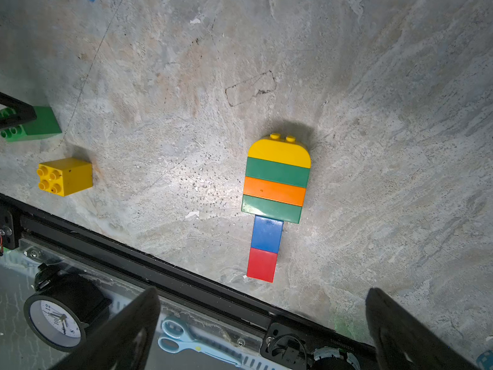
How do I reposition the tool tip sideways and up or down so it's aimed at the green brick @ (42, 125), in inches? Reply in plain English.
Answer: Aiming the tool tip at the green brick @ (42, 125) without moving forward requires 10.7 inches left and 1.3 inches up.
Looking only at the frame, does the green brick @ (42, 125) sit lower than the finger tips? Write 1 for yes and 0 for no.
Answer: 0.
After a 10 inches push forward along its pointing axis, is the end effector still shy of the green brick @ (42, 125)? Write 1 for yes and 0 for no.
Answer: 0
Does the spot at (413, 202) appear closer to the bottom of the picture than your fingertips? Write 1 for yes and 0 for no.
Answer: 0.
